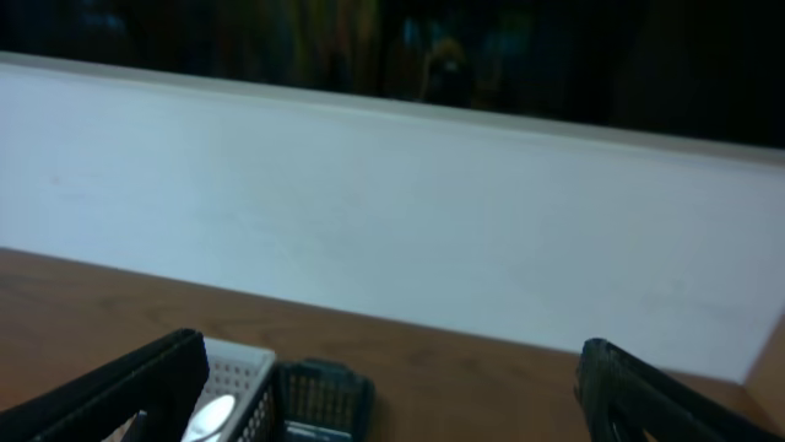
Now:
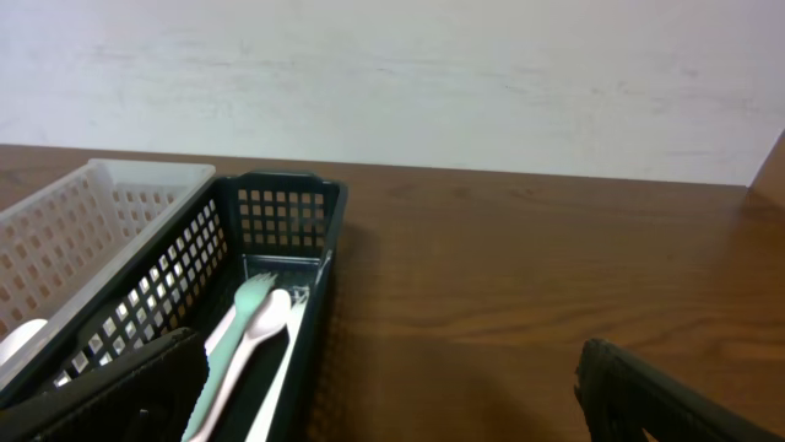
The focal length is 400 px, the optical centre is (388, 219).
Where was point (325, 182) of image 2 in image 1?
[358, 379]
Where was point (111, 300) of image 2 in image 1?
out of view
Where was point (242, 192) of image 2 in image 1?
[293, 376]
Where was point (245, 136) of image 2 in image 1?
[297, 288]
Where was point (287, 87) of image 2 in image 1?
[336, 258]
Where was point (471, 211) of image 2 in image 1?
[476, 388]
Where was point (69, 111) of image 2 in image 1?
[165, 250]
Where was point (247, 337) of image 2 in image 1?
out of view
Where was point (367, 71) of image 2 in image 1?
[402, 255]
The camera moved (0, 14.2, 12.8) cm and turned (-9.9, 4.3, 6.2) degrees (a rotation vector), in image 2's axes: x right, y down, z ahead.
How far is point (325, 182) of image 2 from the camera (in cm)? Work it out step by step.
Same point in image 1: (358, 379)
Lens distortion: small
Without the rotation = (358, 379) rotated by (9.9, -4.3, -6.2) degrees = (343, 308)
Disparity in y = 308 - 182 = 126 px
Pixels from centre = 308 - 219 = 89 px
Depth = (focal length × move down - pixels from centre × move ahead) / disparity = (400 × 14.2 - 89 × 12.8) / 126 = (5680 - 1139.2) / 126 = 4540.8 / 126 = 36.0 cm
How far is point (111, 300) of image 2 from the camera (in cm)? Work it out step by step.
Same point in image 1: out of view, so can't triangulate
Estimated depth ≈ 22.6 cm
